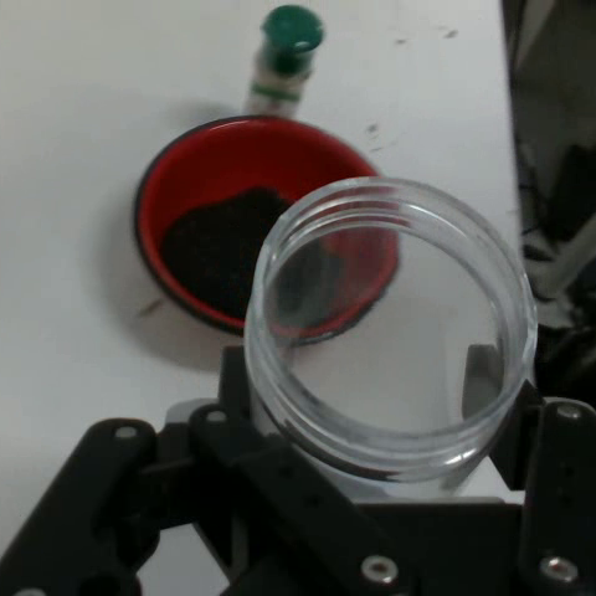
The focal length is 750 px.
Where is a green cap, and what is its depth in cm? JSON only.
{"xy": [293, 27], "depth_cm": 44.0}
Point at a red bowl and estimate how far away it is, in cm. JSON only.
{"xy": [230, 155], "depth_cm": 46.6}
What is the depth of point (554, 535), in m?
0.104
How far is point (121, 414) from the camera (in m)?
0.418
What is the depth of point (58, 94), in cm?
52.6
